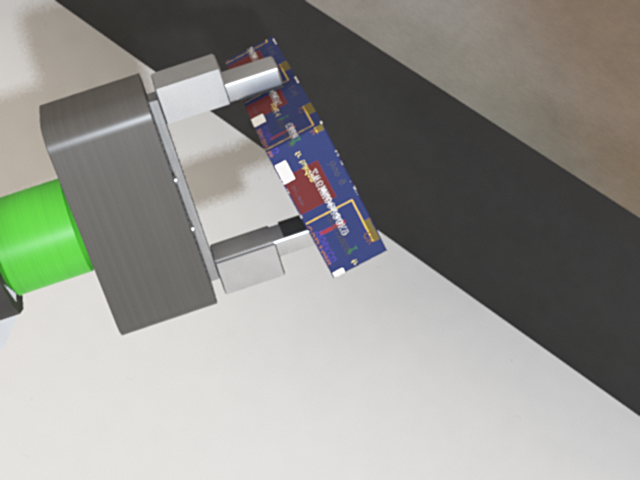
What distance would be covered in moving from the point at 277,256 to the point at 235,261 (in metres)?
0.03

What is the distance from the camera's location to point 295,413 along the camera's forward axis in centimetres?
108.0

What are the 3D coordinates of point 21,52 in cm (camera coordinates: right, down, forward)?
(-27.9, -17.6, 127.4)

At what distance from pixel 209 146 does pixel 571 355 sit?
0.37 meters

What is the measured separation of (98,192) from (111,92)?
0.06 meters

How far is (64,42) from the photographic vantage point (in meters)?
1.28

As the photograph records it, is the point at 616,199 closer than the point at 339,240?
No

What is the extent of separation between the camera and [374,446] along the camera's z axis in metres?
1.06

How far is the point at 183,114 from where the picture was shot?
79.8 centimetres

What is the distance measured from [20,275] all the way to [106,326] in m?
0.32

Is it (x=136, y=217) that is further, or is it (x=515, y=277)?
(x=515, y=277)

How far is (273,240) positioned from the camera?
85.0cm

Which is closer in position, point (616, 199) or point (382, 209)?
point (382, 209)

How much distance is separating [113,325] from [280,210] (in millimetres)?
175

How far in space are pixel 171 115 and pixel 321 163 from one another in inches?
4.02

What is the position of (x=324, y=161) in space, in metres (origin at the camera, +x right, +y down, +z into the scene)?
(0.002, -0.044, 0.755)

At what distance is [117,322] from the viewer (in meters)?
0.83

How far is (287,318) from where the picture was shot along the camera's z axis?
1123mm

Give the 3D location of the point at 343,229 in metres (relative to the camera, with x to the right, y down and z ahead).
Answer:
(0.013, -0.006, 0.775)

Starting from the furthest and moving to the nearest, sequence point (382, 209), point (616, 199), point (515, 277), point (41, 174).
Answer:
point (616, 199) > point (41, 174) > point (382, 209) > point (515, 277)

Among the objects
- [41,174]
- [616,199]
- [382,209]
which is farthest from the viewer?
[616,199]

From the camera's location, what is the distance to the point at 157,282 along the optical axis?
2.707 feet

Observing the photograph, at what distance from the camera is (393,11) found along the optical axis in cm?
224.8
